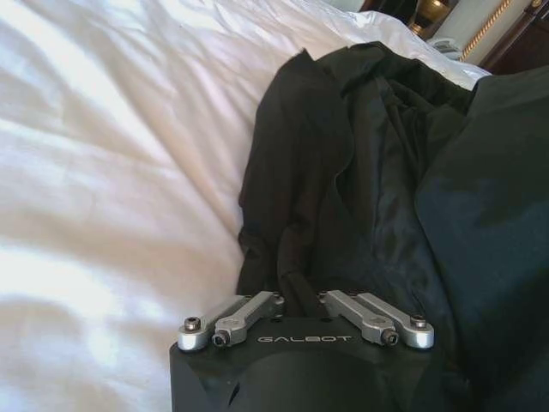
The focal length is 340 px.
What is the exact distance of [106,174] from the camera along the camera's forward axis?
19.6cm

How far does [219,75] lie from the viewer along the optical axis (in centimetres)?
37.7

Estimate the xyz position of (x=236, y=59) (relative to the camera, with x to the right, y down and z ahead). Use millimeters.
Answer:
(-51, -192, 430)

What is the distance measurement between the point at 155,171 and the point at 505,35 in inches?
95.10

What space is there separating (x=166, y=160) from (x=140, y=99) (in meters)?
0.07

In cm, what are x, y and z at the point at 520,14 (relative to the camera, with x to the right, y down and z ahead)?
(140.4, -112.7, 193.5)

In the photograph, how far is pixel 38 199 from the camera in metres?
0.16

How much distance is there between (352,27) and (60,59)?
3.629 ft

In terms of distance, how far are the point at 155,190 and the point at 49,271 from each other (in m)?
0.08

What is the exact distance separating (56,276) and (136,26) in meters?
0.31

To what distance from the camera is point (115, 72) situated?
271 mm

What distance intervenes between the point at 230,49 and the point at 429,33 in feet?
8.23

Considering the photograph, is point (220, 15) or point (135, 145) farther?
point (220, 15)

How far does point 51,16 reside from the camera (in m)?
0.28

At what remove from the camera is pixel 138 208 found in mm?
194

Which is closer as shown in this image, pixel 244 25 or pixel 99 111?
pixel 99 111

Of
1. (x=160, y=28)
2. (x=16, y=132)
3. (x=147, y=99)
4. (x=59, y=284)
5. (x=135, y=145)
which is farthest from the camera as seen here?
(x=160, y=28)

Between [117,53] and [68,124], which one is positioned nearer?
[68,124]

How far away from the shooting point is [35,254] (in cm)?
14.7

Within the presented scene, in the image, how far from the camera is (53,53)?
245 millimetres

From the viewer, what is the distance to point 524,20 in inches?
72.91

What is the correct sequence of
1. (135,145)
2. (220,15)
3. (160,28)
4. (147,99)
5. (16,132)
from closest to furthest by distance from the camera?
(16,132), (135,145), (147,99), (160,28), (220,15)

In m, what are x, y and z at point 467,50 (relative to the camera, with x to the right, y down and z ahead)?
(1.260, -1.050, 2.203)
